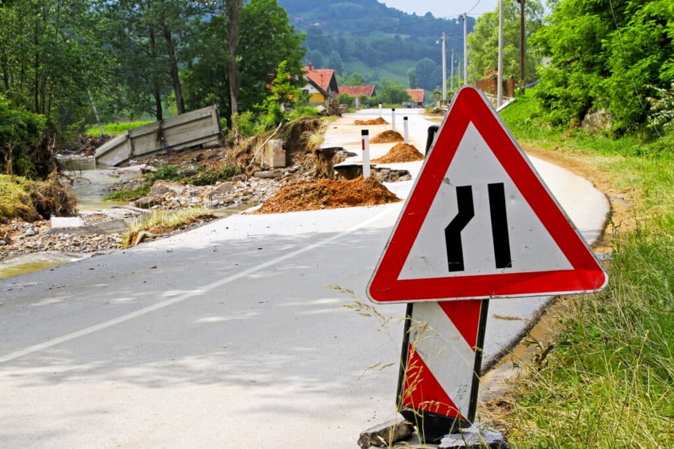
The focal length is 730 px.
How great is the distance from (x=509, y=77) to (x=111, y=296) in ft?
248

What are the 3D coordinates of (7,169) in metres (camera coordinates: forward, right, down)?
(17.20, -7.73, -1.30)

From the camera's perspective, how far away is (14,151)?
18312mm

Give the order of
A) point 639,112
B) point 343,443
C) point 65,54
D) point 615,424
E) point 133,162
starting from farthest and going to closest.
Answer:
point 133,162, point 65,54, point 639,112, point 343,443, point 615,424

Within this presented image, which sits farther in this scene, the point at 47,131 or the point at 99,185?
the point at 99,185

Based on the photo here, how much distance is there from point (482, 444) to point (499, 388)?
1.16 m

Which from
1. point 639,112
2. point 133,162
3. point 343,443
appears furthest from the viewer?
point 133,162

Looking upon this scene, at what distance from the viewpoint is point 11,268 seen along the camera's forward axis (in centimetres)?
996

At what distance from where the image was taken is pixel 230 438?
357 centimetres

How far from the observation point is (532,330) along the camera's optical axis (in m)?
5.24

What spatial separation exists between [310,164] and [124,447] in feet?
70.2

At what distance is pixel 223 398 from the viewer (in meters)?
4.11

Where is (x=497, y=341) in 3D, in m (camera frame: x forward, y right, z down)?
(5.00, 1.10, 0.80)

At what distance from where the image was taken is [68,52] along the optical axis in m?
25.6

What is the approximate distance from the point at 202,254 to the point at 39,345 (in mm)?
3945

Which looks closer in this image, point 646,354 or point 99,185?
point 646,354

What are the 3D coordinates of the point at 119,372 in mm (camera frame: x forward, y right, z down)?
(4645, -1378, 938)

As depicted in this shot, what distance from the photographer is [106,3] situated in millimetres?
43156

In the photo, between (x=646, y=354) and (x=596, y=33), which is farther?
(x=596, y=33)

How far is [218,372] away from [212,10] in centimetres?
4394

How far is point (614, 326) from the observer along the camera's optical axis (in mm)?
4500

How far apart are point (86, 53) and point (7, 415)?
24.5 metres

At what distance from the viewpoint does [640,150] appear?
60.0 feet
